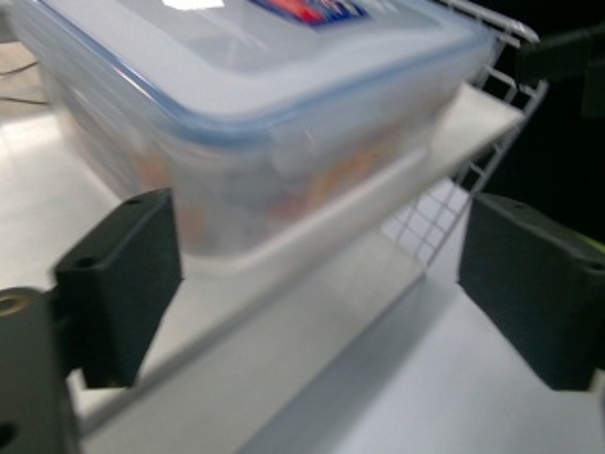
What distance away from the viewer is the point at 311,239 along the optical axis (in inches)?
6.89

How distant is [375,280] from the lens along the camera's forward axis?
41.7 cm

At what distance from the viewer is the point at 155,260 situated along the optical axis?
0.090 m

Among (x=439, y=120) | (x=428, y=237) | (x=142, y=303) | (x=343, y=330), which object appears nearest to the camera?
(x=142, y=303)

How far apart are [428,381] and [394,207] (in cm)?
22.5

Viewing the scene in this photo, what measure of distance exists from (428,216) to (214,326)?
436 millimetres

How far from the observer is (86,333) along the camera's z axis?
0.072m

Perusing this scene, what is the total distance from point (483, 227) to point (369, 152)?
9.1 cm

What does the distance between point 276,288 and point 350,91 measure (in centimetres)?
7.7

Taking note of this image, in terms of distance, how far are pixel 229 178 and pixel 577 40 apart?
0.748 ft

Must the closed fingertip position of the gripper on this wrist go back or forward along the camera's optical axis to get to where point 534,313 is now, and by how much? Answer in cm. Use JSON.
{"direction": "back", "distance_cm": 2.5}

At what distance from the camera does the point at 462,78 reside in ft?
0.706

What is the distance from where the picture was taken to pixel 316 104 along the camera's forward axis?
0.431 feet

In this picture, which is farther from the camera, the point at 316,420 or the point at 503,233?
the point at 316,420

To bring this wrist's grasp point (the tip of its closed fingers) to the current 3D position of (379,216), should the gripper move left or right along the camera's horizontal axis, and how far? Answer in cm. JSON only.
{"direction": "right", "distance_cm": 2.9}

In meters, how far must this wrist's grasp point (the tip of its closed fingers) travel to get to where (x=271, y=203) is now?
0.045

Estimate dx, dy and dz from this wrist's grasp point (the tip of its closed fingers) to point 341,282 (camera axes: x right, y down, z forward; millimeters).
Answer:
(30, 48, 292)

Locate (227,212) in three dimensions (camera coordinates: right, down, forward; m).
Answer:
(-0.025, -0.005, 0.136)

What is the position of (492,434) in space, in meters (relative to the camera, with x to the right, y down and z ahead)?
(0.158, 0.172, 0.343)

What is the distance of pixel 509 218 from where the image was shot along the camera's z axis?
0.095m

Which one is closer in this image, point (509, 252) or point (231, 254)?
point (509, 252)

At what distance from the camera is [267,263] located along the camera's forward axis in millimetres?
161

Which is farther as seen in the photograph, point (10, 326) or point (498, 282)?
point (498, 282)

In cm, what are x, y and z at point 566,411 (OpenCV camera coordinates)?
(23.8, 16.7, 37.4)

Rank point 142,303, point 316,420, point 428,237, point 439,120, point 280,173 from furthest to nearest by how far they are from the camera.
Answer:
point 428,237 > point 316,420 > point 439,120 > point 280,173 > point 142,303

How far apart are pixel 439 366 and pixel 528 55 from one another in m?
0.265

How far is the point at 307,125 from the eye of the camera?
0.133 meters
